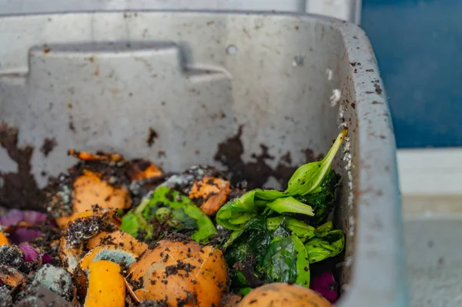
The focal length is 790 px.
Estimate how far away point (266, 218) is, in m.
0.52
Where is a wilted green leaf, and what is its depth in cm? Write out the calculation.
Location: (313, 172)
Opposite edges: (292, 195), (346, 130)
Size in pixels = sqrt((346 - 292)^2 + (195 - 130)^2) = 85 px
Real size ≈ 5.5 cm
Distance = focal length * real size / size in pixels = 790 * 5.5 / 85 = 51.1 cm
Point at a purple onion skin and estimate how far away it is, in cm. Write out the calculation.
Location: (34, 254)
Opposite edges: (18, 246), (51, 261)
Size in pixels = sqrt((51 - 18)^2 + (261 - 246)^2) = 36 px
Real size ≈ 2.5 cm
Distance = focal length * real size / size in pixels = 790 * 2.5 / 36 = 54.9 cm
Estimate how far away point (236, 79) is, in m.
0.67
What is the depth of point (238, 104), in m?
0.67
